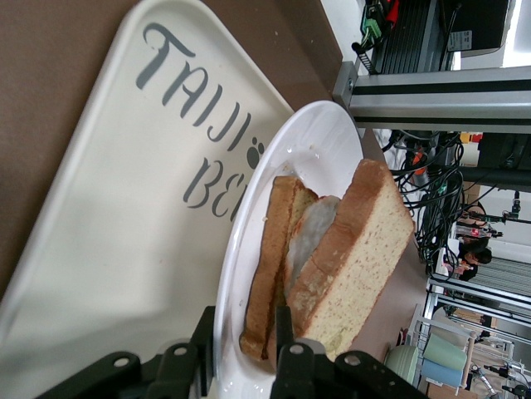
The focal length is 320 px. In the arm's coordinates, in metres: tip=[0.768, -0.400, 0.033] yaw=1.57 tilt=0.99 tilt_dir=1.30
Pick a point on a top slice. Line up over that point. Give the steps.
Top slice: at (365, 242)
Spot straight below the gripper: (199, 302)
Gap right in the picture ≈ 0.069 m
Gap up in the picture ≈ 0.028 m
Picture right, in the arm's axes = (cos(yaw), sin(yaw)) = (cos(1.57), sin(1.57)) = (0.001, 1.000)
Picture up, in the arm's axes = (-sin(yaw), cos(yaw)) = (-1.000, 0.001)
Move = gap right × picture right + gap up × picture up = 0.069 × (0.001, 1.000) + 0.028 × (-1.000, 0.001) = (-0.028, 0.069) m
Target = tip + move = (0.768, -0.400) + (-0.028, 0.069) = (0.740, -0.331) m
Distance to move = √((-0.028)² + 0.069²) = 0.074 m
Lined up to begin with (within 0.02 m)? 0.074 ≥ 0.02, so no
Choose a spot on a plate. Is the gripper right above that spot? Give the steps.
Plate: at (323, 133)
Spot straight below the gripper: (199, 302)
Gap right in the picture ≈ 0.096 m
Gap up in the picture ≈ 0.087 m
Picture right, in the arm's axes = (cos(yaw), sin(yaw)) = (cos(1.57), sin(1.57)) = (0.001, 1.000)
Picture up, in the arm's axes = (-sin(yaw), cos(yaw)) = (-1.000, 0.001)
Move = gap right × picture right + gap up × picture up = 0.096 × (0.001, 1.000) + 0.087 × (-1.000, 0.001) = (-0.087, 0.096) m
Target = tip + move = (0.768, -0.400) + (-0.087, 0.096) = (0.681, -0.304) m
Distance to move = √((-0.087)² + 0.096²) = 0.130 m
Lined up (within 0.02 m)? 0.130 ≥ 0.02, so no
